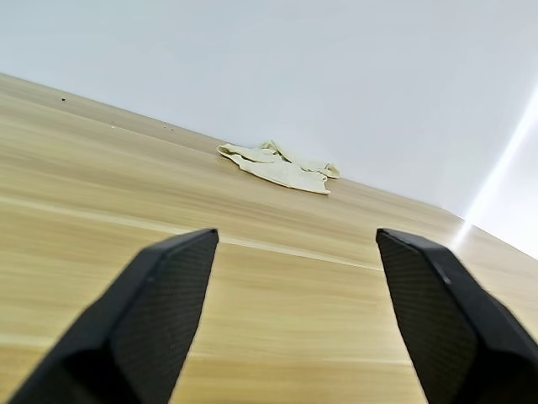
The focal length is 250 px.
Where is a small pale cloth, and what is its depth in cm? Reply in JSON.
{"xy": [271, 163], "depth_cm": 56.9}
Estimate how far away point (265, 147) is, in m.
0.61
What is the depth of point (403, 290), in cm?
7.9
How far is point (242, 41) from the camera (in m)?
0.54
